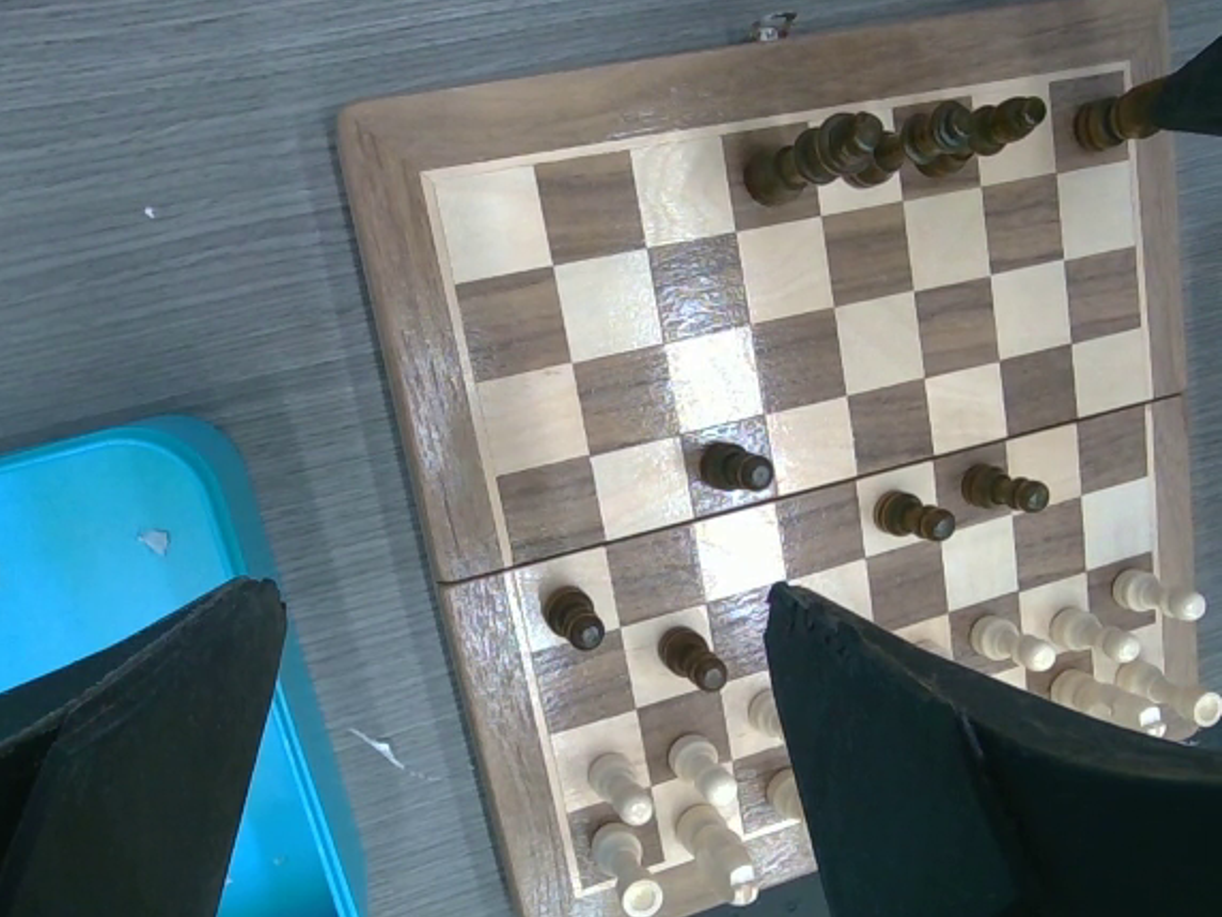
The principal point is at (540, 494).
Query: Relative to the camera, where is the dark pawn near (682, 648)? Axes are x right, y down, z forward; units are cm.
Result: [4.6, 5.0, 27.3]
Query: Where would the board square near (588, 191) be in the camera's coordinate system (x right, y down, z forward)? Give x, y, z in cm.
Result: [1.5, -9.1, 25.2]
